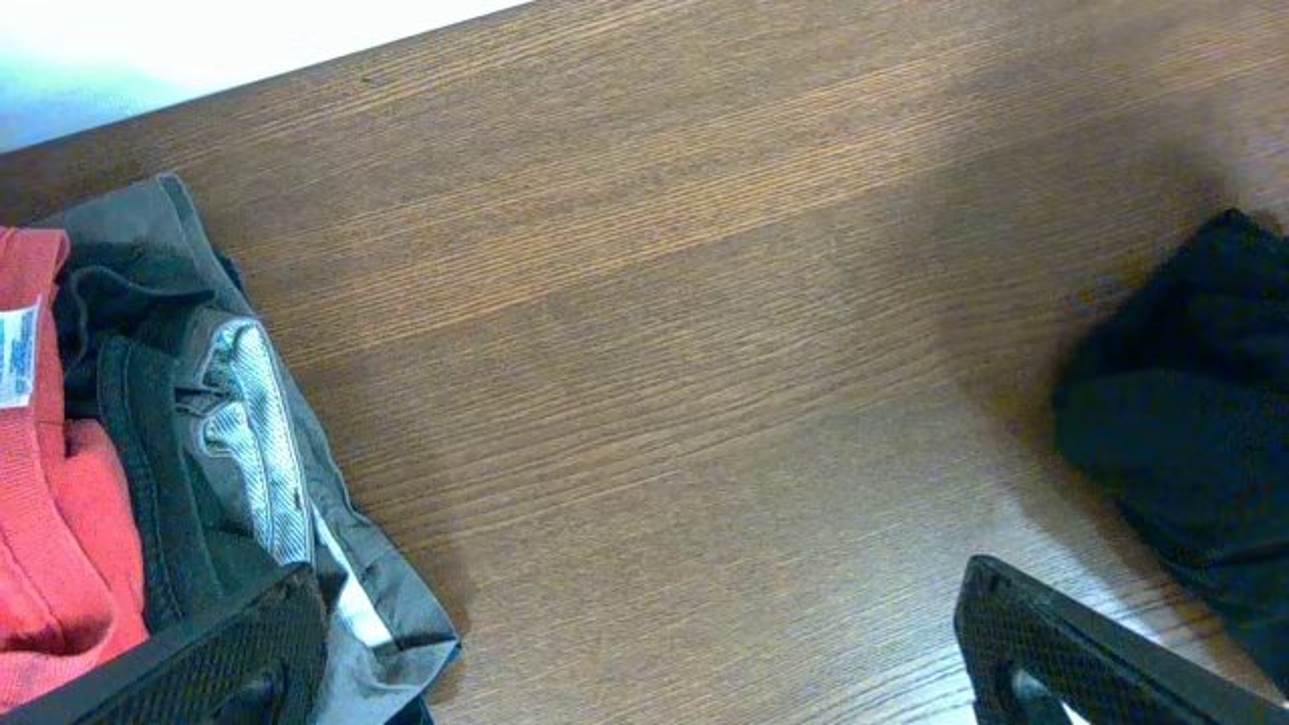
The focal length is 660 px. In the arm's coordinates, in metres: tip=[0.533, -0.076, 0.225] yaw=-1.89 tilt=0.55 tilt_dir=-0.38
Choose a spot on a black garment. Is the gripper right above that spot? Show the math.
Black garment: at (1171, 401)
Where the gripper would land: (627, 473)
Gap right in the picture ~ 0.248 m
Gap up in the picture ~ 0.037 m
Picture right, in the arm's axes = (cos(yaw), sin(yaw)) = (cos(-1.89), sin(-1.89)) = (-0.314, -0.949)
Picture up, in the arm's axes = (-sin(yaw), cos(yaw)) = (0.949, -0.314)
Move = gap right * picture right + gap up * picture up = 0.248 * (-0.314, -0.949) + 0.037 * (0.949, -0.314) = (-0.043, -0.247) m
Target = tip + move = (0.533, -0.076) + (-0.043, -0.247) = (0.490, -0.323) m
Length of the move = sqrt((-0.043)**2 + (-0.247)**2) = 0.251 m
Lined up (within 0.02 m)? 0.251 >= 0.02, so no
